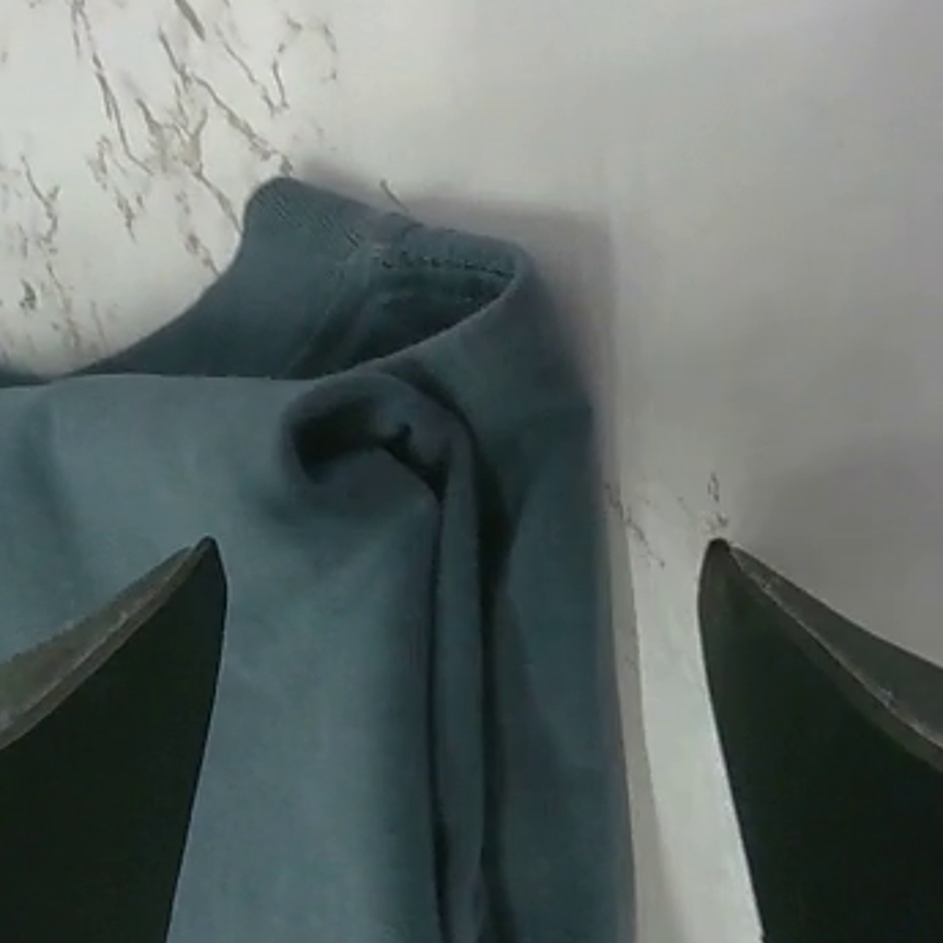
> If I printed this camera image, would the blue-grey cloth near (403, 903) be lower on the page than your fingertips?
yes
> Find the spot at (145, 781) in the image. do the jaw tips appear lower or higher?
higher
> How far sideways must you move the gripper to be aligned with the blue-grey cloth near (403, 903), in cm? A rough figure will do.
1 left
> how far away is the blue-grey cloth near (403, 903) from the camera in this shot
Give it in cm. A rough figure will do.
17
